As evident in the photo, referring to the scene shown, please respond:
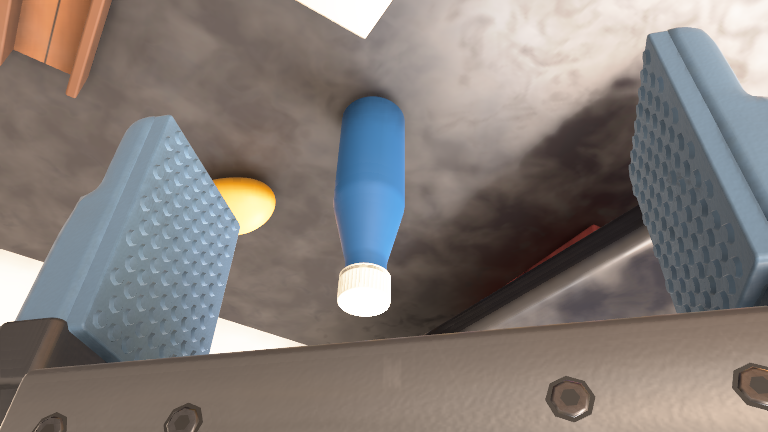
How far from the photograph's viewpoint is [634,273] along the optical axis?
470 millimetres

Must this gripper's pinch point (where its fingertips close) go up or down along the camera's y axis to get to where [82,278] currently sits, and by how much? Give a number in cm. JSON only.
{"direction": "down", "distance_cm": 2.6}

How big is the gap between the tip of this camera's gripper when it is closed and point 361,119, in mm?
329

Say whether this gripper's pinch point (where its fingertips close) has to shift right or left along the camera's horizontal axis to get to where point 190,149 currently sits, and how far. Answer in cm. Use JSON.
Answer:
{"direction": "left", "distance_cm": 4.8}

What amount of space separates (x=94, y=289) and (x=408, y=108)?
0.405 metres

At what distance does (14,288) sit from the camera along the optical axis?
2.214 ft

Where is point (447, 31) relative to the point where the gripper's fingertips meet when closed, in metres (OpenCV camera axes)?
(0.041, -0.118, 0.298)

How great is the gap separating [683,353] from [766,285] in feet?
0.087

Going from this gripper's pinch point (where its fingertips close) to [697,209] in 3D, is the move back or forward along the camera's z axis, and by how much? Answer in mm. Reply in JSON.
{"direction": "back", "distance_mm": 40}

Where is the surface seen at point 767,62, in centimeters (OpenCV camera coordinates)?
(28.7, -11.5, 44.2)

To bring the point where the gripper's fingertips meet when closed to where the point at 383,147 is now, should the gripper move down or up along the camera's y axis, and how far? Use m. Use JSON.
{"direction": "up", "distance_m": 0.035}

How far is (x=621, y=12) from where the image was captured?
0.414 metres

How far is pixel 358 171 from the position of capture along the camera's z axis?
0.416 metres

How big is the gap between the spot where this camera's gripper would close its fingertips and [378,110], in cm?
33.5

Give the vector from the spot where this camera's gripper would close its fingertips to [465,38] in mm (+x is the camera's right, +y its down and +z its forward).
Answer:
(54, -114, 302)

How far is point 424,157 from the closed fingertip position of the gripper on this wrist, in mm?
396

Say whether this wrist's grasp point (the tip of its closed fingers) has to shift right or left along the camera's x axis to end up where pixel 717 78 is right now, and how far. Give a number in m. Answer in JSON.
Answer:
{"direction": "right", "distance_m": 0.048}

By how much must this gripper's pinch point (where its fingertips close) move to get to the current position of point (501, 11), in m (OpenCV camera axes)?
(0.077, -0.128, 0.285)

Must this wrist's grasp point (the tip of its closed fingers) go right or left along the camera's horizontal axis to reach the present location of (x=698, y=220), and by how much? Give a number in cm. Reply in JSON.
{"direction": "right", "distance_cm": 4.3}

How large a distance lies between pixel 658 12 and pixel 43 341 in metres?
0.437
